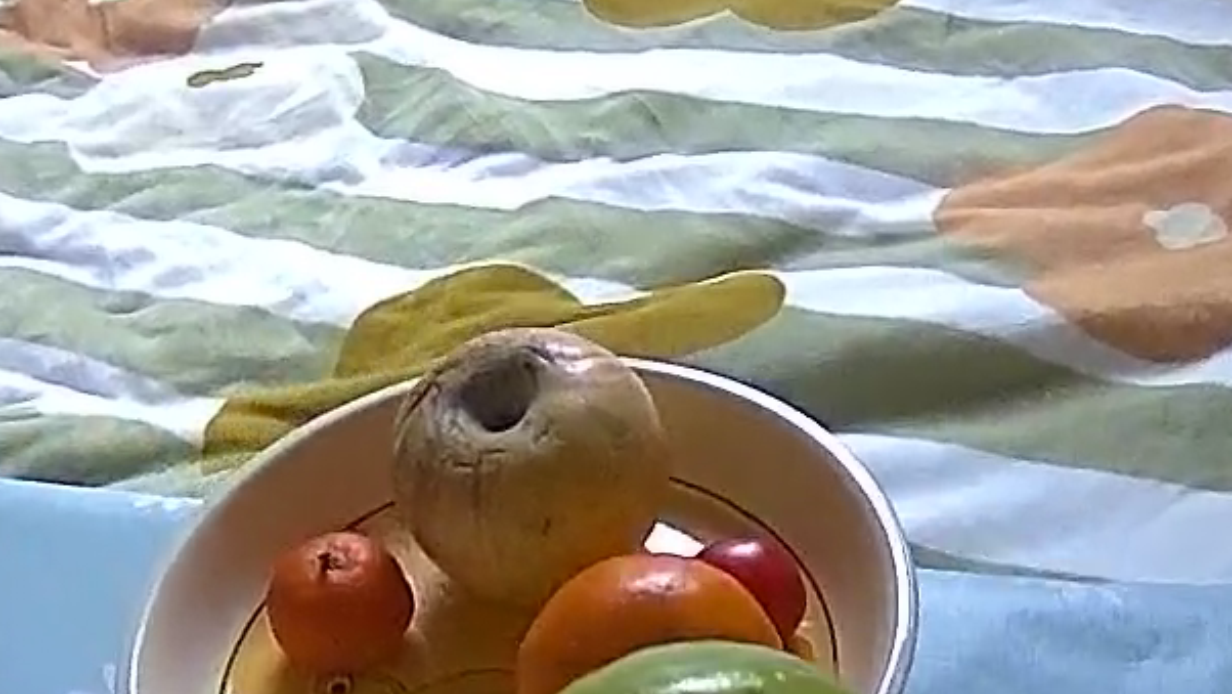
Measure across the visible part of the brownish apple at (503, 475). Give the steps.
True size ≈ 6.9 cm
Edge pixels: (410, 531), (647, 390)
Apparent size = √((647 − 410)² + (531 − 390)²) = 276 px
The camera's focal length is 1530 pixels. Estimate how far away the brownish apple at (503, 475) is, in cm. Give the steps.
Distance from the camera = focal length × true size / apparent size = 1530 × 6.9 / 276 = 38.2 cm
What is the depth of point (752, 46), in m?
1.042
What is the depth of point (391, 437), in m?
0.392
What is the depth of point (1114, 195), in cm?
87.4
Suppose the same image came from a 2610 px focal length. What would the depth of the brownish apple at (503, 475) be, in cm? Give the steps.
Distance from the camera = focal length × true size / apparent size = 2610 × 6.9 / 276 = 65.2 cm
